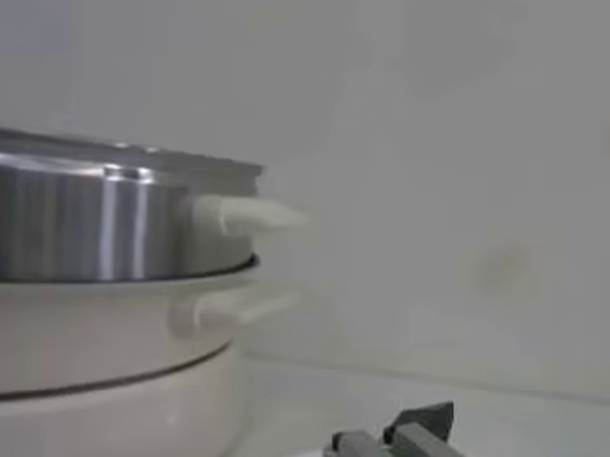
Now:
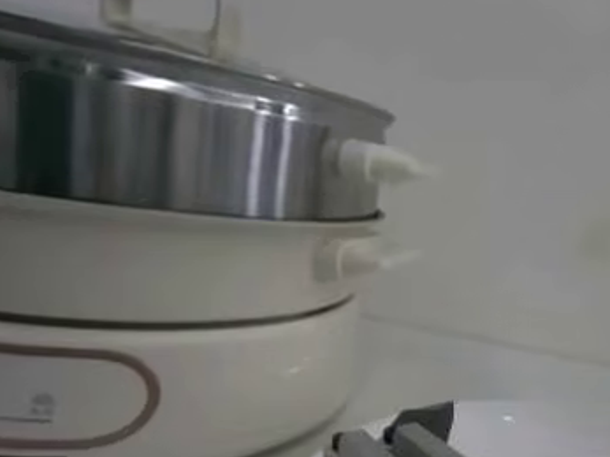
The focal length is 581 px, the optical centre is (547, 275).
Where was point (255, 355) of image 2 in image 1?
[117, 415]
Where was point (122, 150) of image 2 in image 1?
out of view
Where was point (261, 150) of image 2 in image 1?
[113, 214]
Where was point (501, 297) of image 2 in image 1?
[408, 332]
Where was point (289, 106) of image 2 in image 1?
[142, 170]
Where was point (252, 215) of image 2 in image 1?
[107, 278]
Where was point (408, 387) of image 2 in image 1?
[303, 430]
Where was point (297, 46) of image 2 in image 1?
[191, 90]
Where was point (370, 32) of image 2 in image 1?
[265, 75]
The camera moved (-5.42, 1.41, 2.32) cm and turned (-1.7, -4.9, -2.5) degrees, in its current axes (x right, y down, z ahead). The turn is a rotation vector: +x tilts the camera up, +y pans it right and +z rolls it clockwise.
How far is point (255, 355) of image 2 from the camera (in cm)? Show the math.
Same point in image 1: (117, 415)
Lens distortion: too large to triangulate
Estimated depth ≈ 32.3 cm
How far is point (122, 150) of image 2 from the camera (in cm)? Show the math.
Same point in image 1: out of view, so can't triangulate
Estimated depth ≈ 26.1 cm
